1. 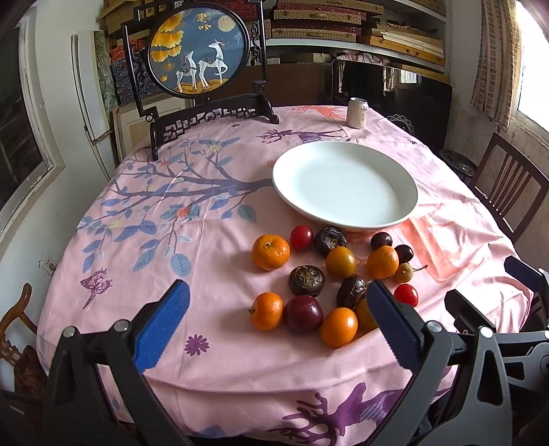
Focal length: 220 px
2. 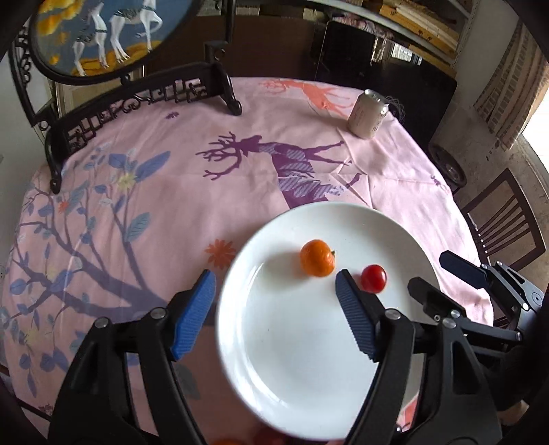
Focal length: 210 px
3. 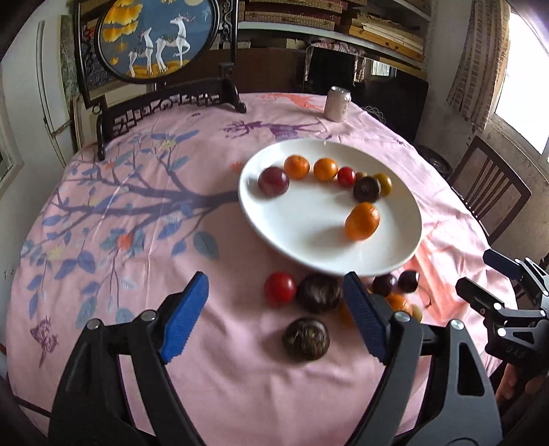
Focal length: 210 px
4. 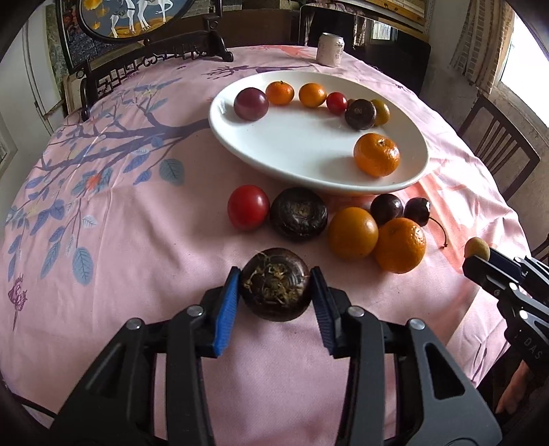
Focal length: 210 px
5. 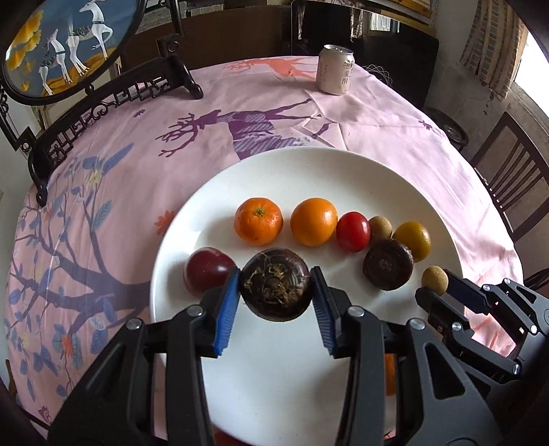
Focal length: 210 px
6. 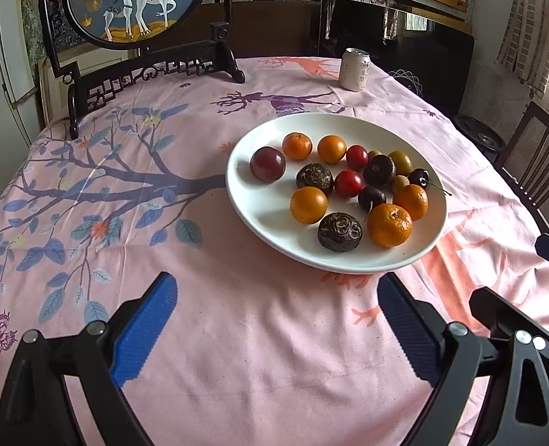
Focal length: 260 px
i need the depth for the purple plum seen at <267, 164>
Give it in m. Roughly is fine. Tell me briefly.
Looks like 0.28 metres.
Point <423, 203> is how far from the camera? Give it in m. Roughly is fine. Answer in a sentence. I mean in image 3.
Its depth is about 0.31 metres.
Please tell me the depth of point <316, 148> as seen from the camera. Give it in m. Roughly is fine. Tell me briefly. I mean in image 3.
0.35 metres from the camera.
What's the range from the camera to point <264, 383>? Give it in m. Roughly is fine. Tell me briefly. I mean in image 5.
Estimated at 0.12 metres.
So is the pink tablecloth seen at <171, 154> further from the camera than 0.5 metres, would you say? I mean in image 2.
Nope.
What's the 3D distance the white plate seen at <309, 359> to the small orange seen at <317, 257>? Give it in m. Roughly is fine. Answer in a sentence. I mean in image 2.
I'd say 0.10 metres.
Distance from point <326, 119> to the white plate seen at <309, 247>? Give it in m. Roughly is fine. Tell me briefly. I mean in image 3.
0.42 metres
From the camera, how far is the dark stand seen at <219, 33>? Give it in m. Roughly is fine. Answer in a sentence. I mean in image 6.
It's 0.47 metres away.
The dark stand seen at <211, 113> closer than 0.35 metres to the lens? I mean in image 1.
Nope.
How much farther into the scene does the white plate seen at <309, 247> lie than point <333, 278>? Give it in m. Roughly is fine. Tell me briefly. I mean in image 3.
Around 0.04 metres deeper.
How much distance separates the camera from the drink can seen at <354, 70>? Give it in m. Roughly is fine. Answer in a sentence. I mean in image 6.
Its depth is about 0.48 metres.
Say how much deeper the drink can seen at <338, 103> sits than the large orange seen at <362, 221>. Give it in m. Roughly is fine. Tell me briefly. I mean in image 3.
About 0.26 metres further away.
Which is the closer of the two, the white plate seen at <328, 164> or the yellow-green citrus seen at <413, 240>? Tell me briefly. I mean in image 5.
Going with the yellow-green citrus.
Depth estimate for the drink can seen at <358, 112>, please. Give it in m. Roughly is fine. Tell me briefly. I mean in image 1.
About 0.55 metres.
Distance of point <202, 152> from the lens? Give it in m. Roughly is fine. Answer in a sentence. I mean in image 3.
The depth is 0.35 metres.
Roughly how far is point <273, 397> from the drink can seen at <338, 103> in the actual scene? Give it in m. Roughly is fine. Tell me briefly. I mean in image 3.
Roughly 0.59 metres in a straight line.
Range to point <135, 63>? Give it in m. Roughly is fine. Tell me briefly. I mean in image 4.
Estimated at 0.32 metres.
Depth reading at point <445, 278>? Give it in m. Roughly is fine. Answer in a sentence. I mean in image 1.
It's about 0.23 metres away.
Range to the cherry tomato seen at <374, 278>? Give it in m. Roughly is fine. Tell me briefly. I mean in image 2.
Depth: 0.19 metres.
